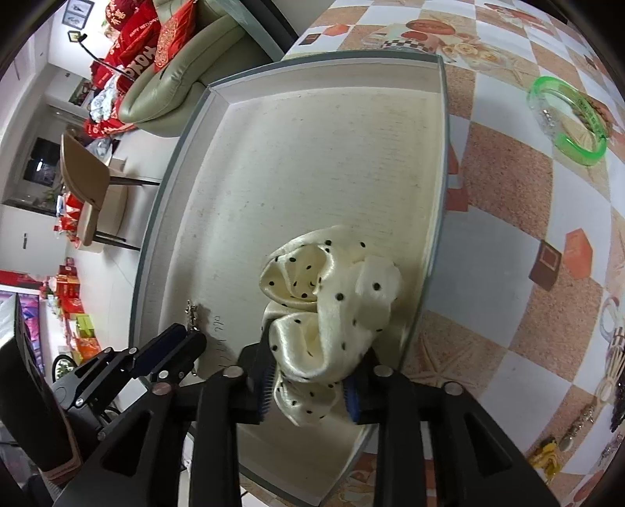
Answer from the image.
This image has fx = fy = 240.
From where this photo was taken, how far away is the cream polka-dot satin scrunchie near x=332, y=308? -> 79 mm
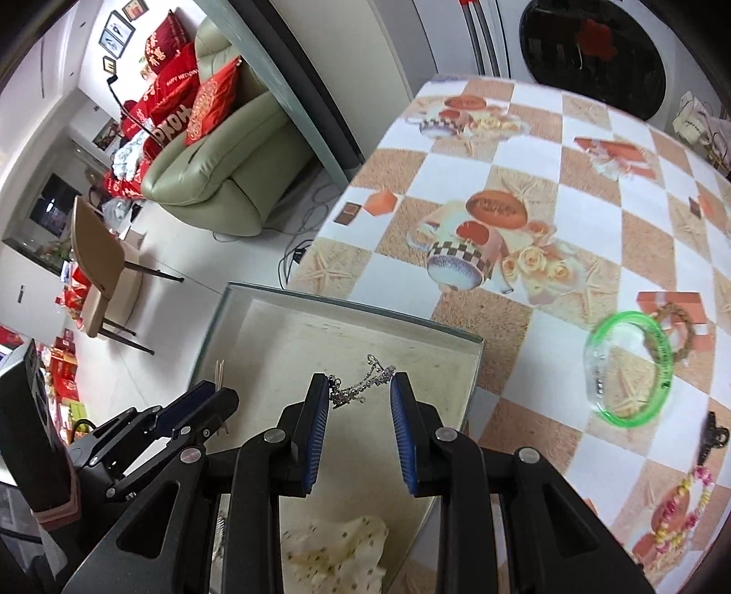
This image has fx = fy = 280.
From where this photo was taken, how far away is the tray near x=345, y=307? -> 184 mm
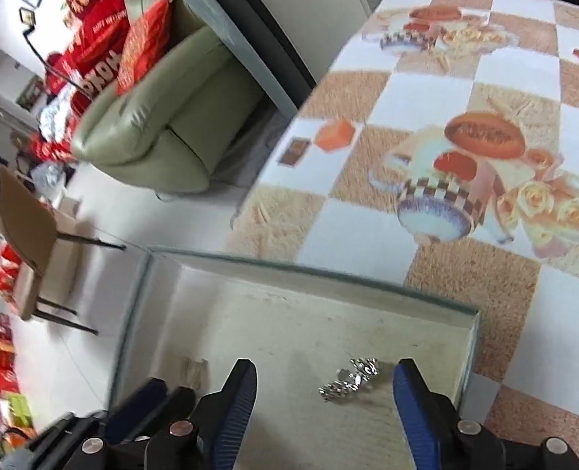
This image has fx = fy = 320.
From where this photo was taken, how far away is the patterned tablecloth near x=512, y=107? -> 161 mm
